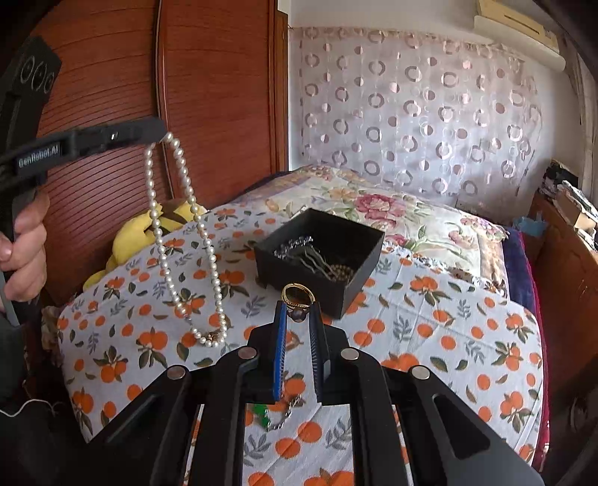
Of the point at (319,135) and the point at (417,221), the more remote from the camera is the point at (319,135).
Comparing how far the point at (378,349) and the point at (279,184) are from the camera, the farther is the point at (279,184).
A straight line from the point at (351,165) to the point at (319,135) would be 17.2 inches long.
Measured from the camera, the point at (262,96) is 42.7 inches away.
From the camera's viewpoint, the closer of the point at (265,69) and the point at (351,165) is the point at (265,69).
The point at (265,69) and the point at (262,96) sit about 7.1 inches from each other.
